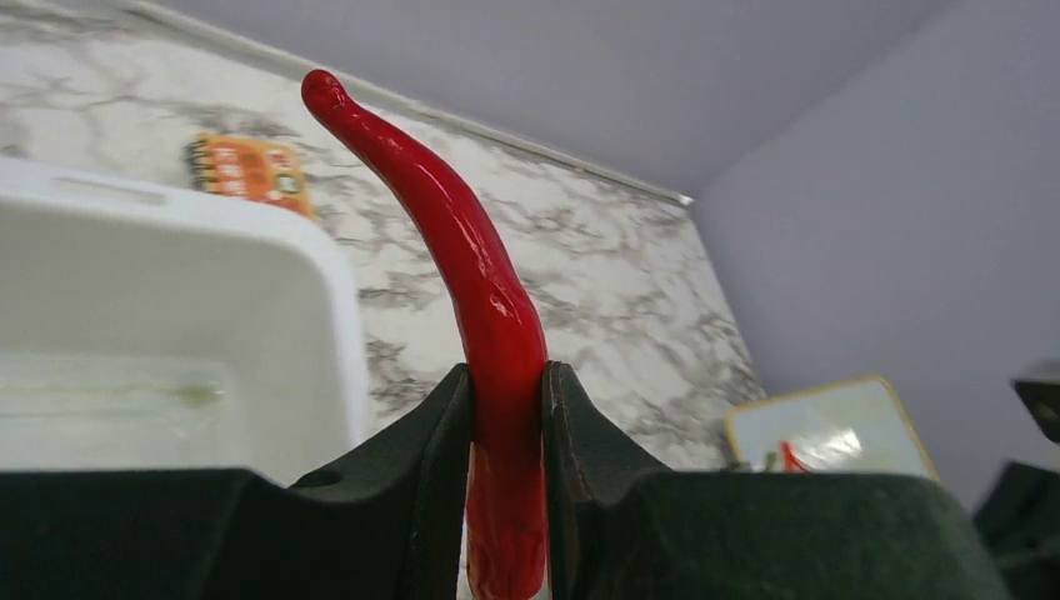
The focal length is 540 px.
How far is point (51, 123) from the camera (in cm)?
37.6
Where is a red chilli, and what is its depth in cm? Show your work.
Position in the image: (498, 321)
Edges: (392, 126), (543, 563)
Size in the image = sqrt((543 - 392)**2 + (563 - 126)**2) = 462 px
Physical size ~ 12.1 cm
Depth = focal length * physical size / size in the image = 540 * 12.1 / 462 = 14.1 cm
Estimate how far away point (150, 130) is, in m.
0.417
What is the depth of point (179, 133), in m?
0.430
